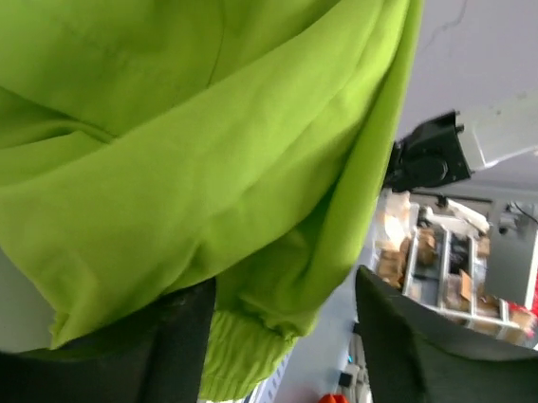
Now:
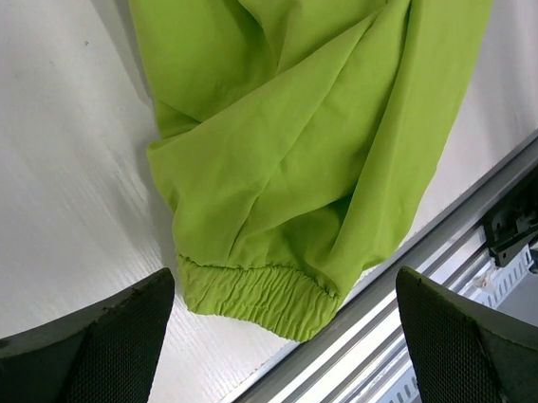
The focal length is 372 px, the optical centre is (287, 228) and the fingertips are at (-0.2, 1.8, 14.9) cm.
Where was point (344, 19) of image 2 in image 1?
out of view
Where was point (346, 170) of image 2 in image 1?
[323, 180]
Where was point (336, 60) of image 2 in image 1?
[359, 35]
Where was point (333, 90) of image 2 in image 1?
[350, 79]
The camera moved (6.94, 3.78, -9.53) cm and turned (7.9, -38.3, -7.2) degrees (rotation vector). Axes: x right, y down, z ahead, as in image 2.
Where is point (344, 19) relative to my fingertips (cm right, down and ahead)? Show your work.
In image 1: out of view, so can't triangulate
Depth ~ 16.6 cm
Right of the camera = (x - centre x) * depth / focal length = (344 - 287) * 16.6 / 372 = 2.5 cm
Down from the camera = (y - centre y) * depth / focal length = (19 - 228) * 16.6 / 372 = -9.3 cm
Offset = (right, down, depth) - fingertips = (2.5, -9.3, 16.6) - (-0.2, 1.8, 14.9) = (2.7, -11.1, 1.7) cm
Between the fingers? no
